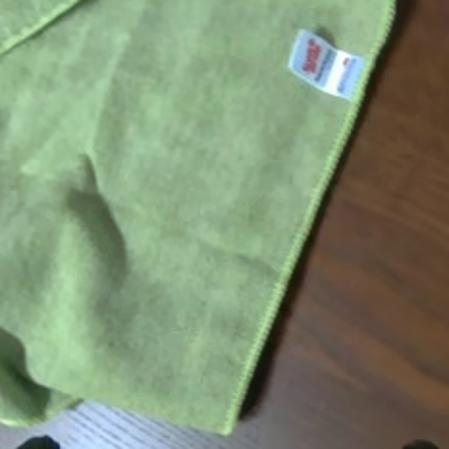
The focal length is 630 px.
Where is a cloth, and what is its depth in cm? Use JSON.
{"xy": [101, 141], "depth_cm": 34.2}
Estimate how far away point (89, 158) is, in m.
0.347
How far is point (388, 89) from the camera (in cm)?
30.4
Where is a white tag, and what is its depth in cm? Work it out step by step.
Pixel: (322, 66)
Edge pixels: (294, 50), (358, 82)
Apparent span = √((358 - 294)² + (82 - 50)²) = 72 px
Actual span ≈ 3.7 cm
Distance from the camera = focal length · actual span / apparent span = 630 · 3.7 / 72 = 32.4 cm
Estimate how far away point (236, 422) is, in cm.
31.6
